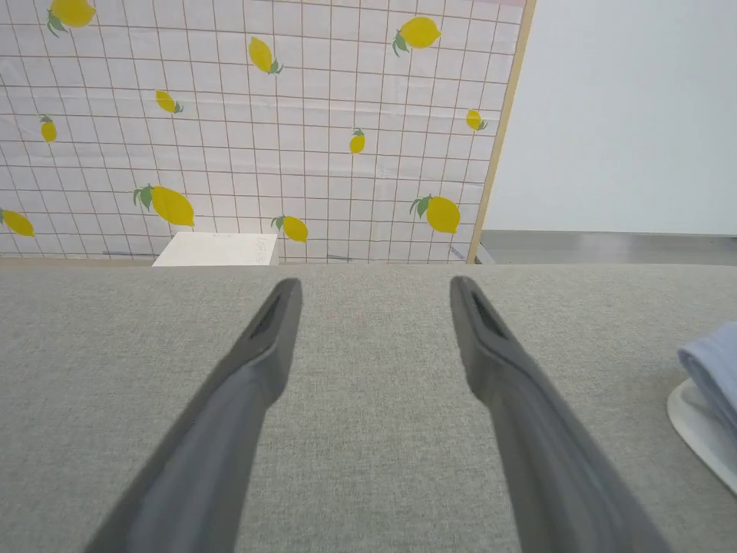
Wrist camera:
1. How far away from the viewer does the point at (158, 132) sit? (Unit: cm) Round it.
70 cm.
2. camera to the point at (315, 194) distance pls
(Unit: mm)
802 mm.
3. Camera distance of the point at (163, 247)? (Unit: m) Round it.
0.84 m.
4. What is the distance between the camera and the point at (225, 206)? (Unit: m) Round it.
0.80 m.
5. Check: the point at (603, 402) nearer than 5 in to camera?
No.
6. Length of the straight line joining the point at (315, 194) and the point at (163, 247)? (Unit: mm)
372 mm.
